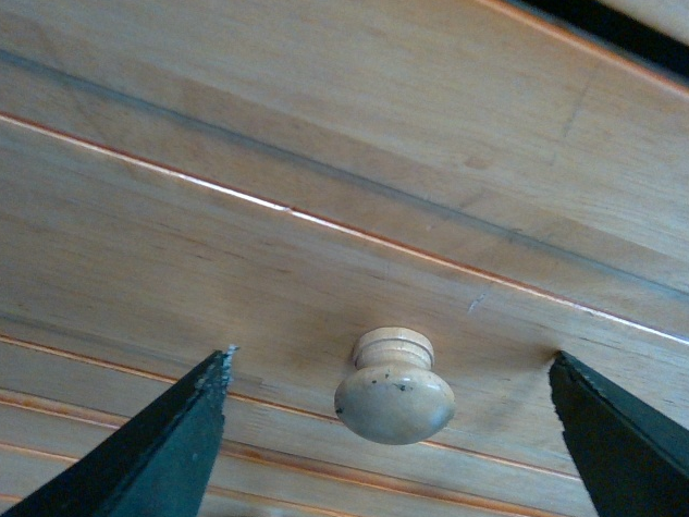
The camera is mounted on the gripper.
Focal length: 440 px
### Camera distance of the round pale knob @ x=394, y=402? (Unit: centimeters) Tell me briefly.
In this image, the depth of the round pale knob @ x=394, y=402 is roughly 8.6 centimeters.

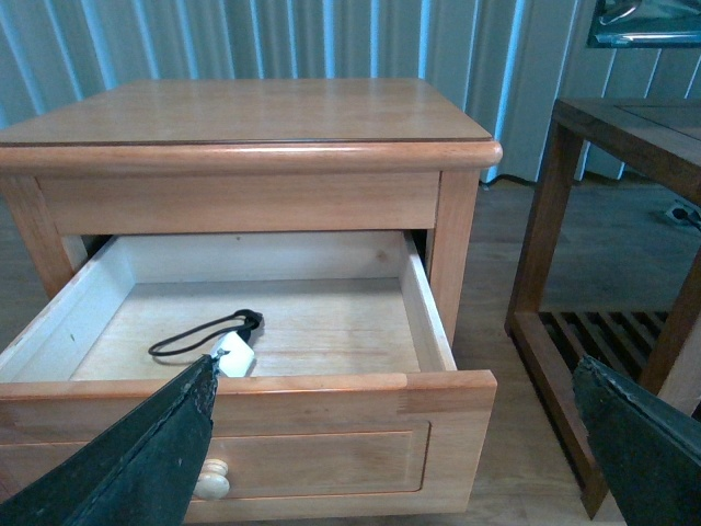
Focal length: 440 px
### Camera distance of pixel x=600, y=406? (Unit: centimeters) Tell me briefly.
In this image, the depth of pixel x=600, y=406 is roughly 8.9 centimeters.

